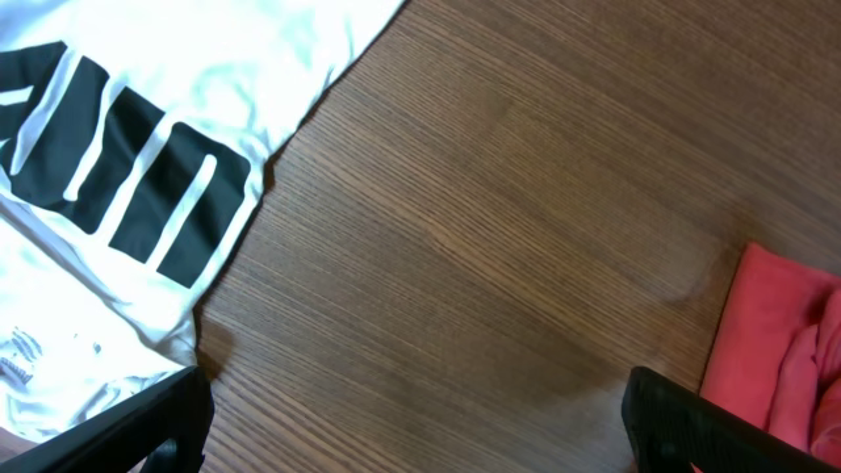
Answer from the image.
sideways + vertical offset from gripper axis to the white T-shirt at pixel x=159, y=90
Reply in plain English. In the end effector's frame, pointing the fingers straight at the white T-shirt at pixel x=159, y=90 calls for a shift of 139mm to the left and 44mm up.
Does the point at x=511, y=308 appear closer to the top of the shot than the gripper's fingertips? Yes.
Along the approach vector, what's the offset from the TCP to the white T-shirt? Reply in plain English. Along the tool axis, the white T-shirt sits beyond the tool tip by 165mm.
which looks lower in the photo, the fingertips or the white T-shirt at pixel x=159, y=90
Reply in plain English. In the photo, the fingertips appear lower than the white T-shirt at pixel x=159, y=90.
